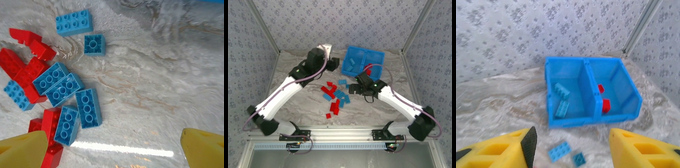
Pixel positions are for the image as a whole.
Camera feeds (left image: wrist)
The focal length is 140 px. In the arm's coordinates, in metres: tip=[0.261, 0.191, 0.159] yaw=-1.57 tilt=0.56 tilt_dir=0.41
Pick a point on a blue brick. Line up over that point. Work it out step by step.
Blue brick: pixel (89, 108)
Where the gripper would land: (134, 109)
Gap right in the image ≈ -0.076 m
Gap up in the image ≈ 0.004 m
Image right, in the arm's axes = (cos(yaw), sin(yaw)) = (cos(-1.57), sin(-1.57)) = (0.001, -1.000)
Image up, in the arm's axes = (-sin(yaw), cos(yaw)) = (1.000, 0.001)
Move = gap right * image right + gap up * image up = -0.076 * (0.001, -1.000) + 0.004 * (1.000, 0.001) = (0.004, 0.076) m
Goal = tip + move = (0.261, 0.191) + (0.004, 0.076) = (0.265, 0.267) m
Distance to move = sqrt(0.004^2 + 0.076^2) = 0.076 m
Lined up already (within 0.02 m)? 0.076 >= 0.02, so no
